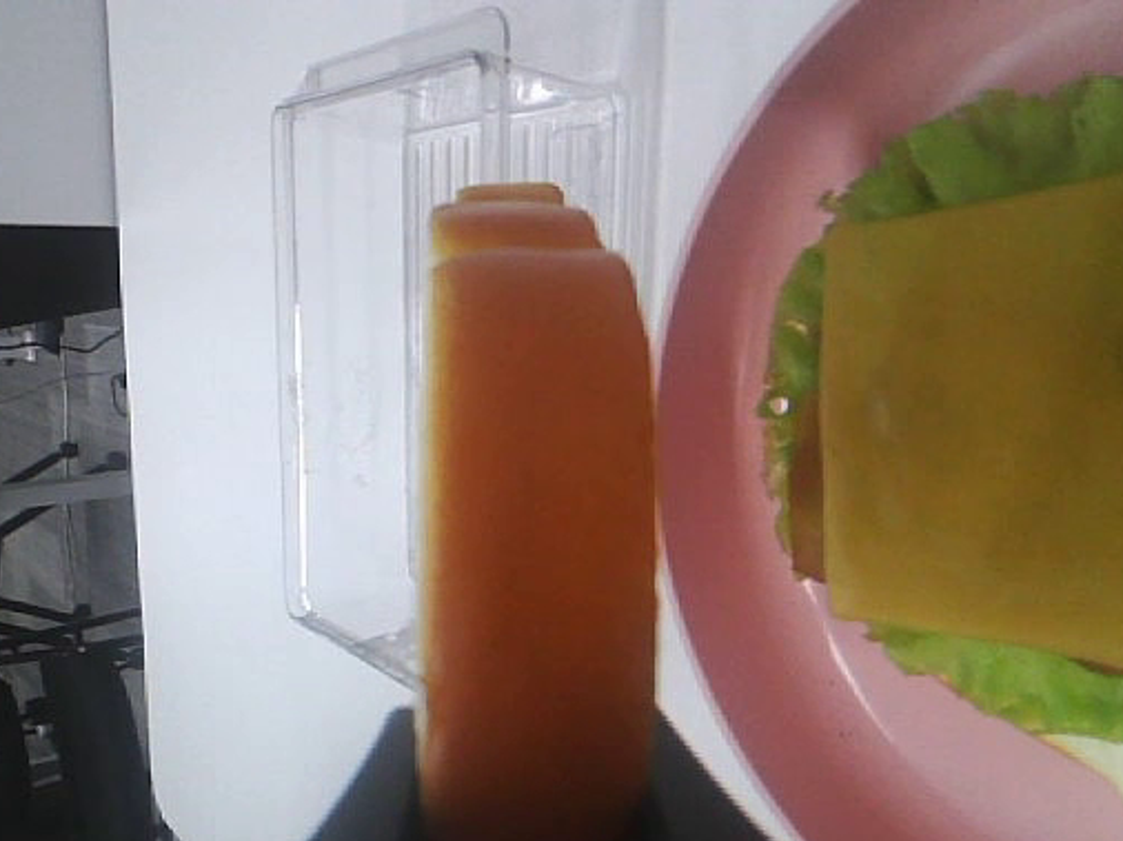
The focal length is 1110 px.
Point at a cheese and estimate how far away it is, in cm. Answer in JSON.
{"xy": [1015, 356], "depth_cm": 19.2}
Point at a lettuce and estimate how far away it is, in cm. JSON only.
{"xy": [1004, 145], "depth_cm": 20.1}
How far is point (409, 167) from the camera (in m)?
0.41
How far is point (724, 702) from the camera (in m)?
0.26
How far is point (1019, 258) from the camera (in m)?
0.19
